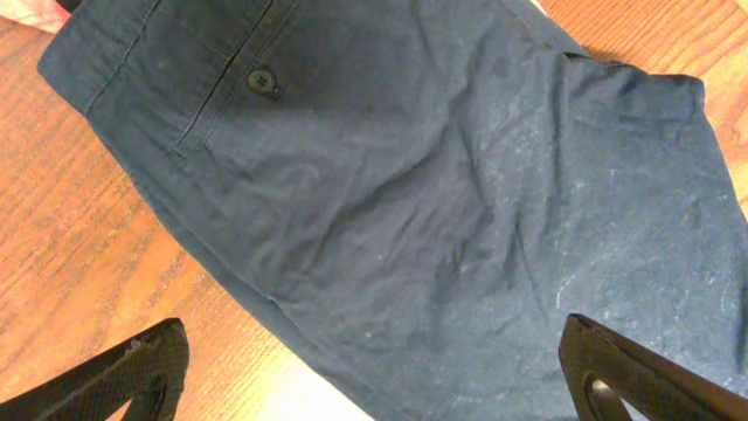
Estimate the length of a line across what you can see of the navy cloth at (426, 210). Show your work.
Actual size ≈ 39.8 cm
Edges: (154, 210), (740, 210)
Apparent size = 740 − 154 = 586 px
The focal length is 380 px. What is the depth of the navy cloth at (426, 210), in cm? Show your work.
Distance from the camera = focal length × actual size ÷ apparent size = 380 × 39.8 ÷ 586 = 25.8 cm
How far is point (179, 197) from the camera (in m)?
0.244
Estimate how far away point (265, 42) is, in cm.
23.3
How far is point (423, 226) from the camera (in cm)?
25.0
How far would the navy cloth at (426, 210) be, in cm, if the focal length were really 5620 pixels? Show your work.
Distance from the camera = focal length × actual size ÷ apparent size = 5620 × 39.8 ÷ 586 = 381.7 cm
